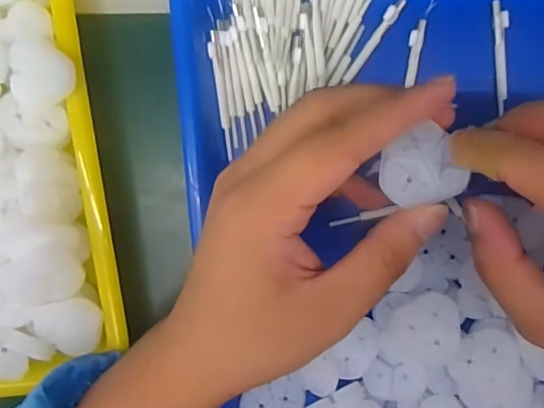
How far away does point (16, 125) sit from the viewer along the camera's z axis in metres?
0.29

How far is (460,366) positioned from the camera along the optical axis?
0.28 metres

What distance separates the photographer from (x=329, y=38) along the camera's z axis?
0.28 m

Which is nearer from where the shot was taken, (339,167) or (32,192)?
(339,167)

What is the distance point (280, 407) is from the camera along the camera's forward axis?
0.994 ft

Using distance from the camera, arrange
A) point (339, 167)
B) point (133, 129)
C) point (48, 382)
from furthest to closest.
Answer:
point (133, 129) > point (48, 382) > point (339, 167)

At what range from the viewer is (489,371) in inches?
10.54

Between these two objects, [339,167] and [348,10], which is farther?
[348,10]

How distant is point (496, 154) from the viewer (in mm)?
183

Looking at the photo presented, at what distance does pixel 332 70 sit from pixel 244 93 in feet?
0.17

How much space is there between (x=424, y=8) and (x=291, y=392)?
228 millimetres

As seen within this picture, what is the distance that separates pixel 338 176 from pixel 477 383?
15.7 centimetres

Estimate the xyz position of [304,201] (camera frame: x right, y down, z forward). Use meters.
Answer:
(0.012, -0.001, 0.189)

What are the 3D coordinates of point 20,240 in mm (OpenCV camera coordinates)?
(-134, 20, 285)

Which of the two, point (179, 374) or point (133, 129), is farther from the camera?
point (133, 129)

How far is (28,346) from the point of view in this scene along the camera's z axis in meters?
0.30

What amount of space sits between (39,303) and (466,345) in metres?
0.23

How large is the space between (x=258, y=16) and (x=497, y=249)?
0.17 m

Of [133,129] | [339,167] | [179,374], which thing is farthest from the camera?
[133,129]

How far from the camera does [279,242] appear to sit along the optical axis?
0.19 m

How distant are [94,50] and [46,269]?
0.12 m

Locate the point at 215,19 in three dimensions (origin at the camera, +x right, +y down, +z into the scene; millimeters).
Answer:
(-30, -100, 287)

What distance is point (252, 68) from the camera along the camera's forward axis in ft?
0.95
